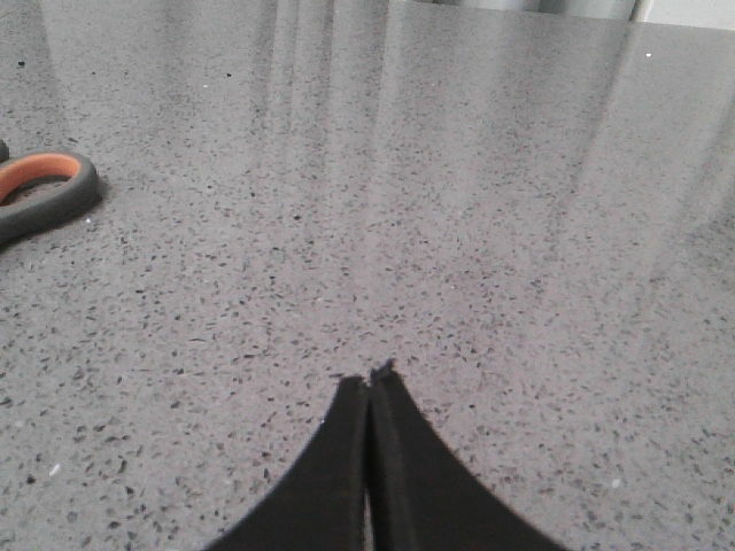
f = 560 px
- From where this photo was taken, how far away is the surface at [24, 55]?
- I'd estimate 0.364 m.
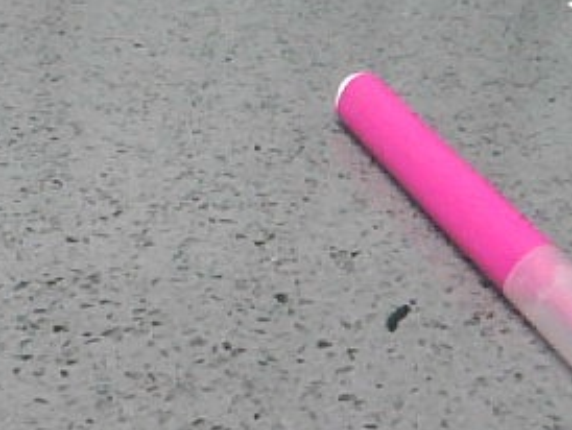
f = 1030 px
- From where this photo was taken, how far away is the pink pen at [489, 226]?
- I'd estimate 0.238 m.
